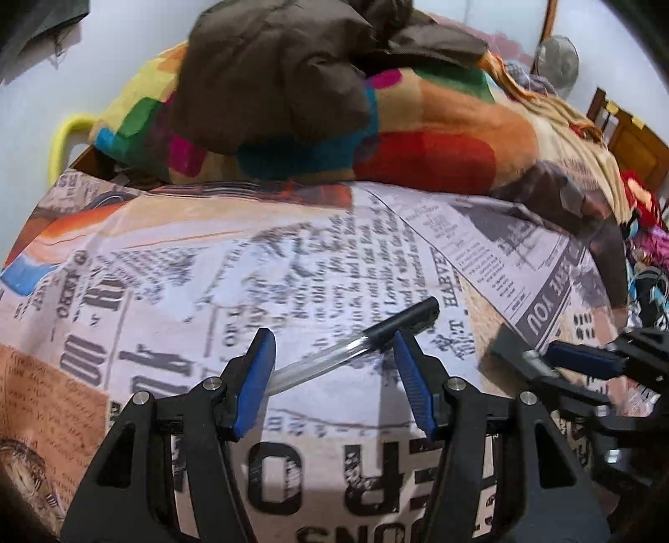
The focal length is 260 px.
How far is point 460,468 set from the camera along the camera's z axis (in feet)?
0.138

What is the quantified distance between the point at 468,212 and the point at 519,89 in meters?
0.431

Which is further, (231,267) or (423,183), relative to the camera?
(423,183)

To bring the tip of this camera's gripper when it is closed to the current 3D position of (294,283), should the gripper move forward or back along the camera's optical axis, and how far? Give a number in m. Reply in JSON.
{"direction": "forward", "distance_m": 0.020}

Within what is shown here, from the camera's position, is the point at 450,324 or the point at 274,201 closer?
the point at 450,324

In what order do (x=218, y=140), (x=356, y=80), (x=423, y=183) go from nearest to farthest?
(x=356, y=80), (x=218, y=140), (x=423, y=183)

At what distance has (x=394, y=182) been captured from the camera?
281mm

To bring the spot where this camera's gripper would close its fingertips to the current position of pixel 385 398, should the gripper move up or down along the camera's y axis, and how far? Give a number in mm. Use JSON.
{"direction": "down", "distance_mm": 30}

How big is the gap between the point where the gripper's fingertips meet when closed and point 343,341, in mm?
6

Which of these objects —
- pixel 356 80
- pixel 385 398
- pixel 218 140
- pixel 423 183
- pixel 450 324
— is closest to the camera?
pixel 385 398

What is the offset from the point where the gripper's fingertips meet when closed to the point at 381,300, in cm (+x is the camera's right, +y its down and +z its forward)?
(2.8, -1.7, 1.7)

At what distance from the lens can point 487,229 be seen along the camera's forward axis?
19.3 centimetres

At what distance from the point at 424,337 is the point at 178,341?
142mm

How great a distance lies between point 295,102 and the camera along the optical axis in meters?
0.160

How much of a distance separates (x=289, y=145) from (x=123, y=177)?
40.9cm

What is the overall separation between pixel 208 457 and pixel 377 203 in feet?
0.631

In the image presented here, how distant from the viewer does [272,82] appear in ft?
0.478

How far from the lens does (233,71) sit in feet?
0.459

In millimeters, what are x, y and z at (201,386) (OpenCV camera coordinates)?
(-45, 40, 72)

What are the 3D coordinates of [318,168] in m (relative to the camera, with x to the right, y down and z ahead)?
(-0.019, -0.115, 0.277)

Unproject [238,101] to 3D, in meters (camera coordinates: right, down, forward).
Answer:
(-0.075, -0.132, 0.160)

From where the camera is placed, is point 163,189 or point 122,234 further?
point 163,189

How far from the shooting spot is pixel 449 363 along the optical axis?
12.7cm

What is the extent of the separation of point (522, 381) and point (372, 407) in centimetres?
9.5

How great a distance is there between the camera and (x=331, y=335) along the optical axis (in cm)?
13.4

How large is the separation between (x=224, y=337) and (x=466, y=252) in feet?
0.568

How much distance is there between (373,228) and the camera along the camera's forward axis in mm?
181
